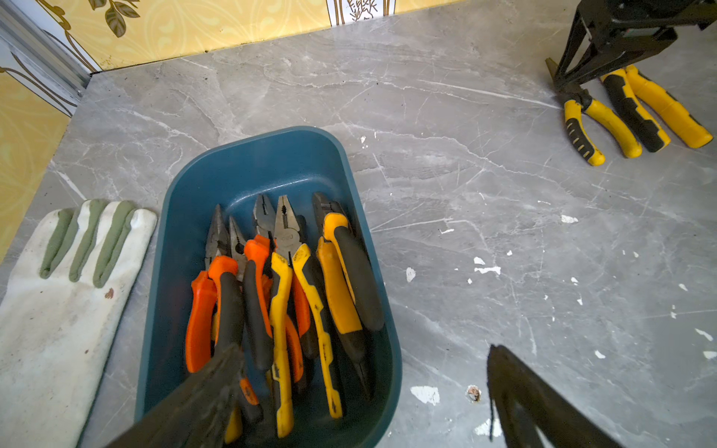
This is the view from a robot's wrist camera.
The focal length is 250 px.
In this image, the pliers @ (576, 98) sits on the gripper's right.
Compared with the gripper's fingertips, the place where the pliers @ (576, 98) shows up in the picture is higher.
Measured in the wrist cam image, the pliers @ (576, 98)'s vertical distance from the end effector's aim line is 7.1 centimetres up.
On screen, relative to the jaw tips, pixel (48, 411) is lower.
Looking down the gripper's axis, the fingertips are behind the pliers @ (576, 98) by 25.9 centimetres.
